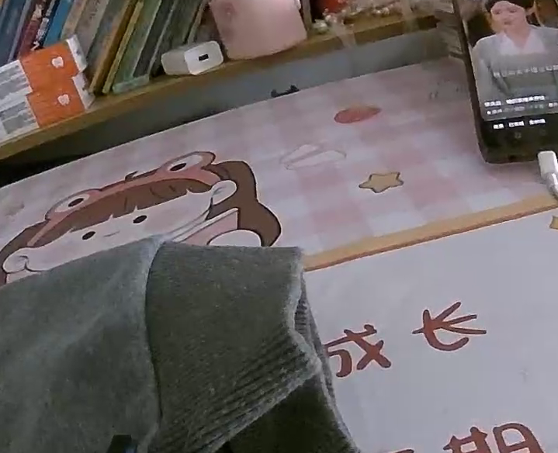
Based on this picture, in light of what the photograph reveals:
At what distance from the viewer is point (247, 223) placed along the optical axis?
0.33 m

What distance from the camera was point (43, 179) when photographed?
536 millimetres

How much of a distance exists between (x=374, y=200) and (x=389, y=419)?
0.16 metres

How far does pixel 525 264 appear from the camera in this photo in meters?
0.23

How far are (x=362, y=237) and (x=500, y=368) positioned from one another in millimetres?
111

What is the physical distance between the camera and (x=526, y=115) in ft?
0.99

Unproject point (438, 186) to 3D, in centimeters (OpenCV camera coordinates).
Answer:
(8.7, -2.3, 30.8)

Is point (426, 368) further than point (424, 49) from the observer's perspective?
No

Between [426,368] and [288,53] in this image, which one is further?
[288,53]

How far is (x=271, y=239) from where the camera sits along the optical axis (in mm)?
301

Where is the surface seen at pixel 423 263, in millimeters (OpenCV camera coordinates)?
(63, 14, 247)

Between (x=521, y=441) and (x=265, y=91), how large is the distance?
0.50 metres

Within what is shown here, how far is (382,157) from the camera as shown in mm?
361

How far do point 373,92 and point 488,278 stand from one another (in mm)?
301

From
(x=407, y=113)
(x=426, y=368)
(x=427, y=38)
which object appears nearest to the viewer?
(x=426, y=368)

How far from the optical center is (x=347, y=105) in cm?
47.5

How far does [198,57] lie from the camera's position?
1.861 feet

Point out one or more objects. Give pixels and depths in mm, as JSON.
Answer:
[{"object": "table", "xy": [534, 342], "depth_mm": 187}]
